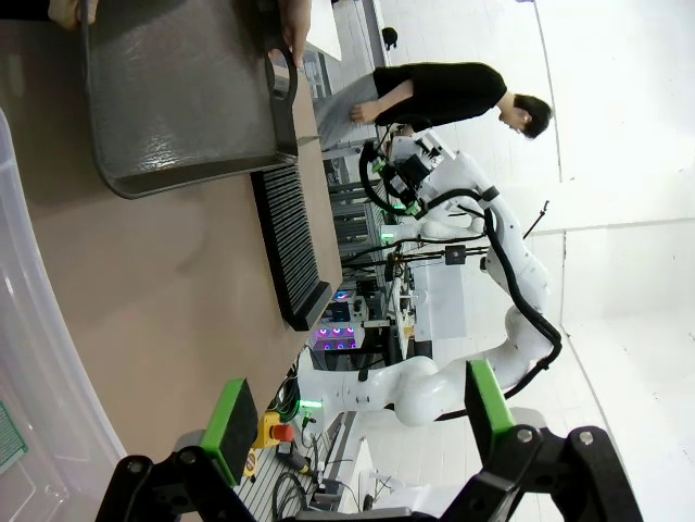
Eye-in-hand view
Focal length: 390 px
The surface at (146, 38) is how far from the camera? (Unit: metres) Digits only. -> 0.308
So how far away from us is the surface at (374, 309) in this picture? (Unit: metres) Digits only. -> 2.930
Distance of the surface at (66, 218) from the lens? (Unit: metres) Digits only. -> 0.293
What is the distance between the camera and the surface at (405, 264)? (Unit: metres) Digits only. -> 2.778
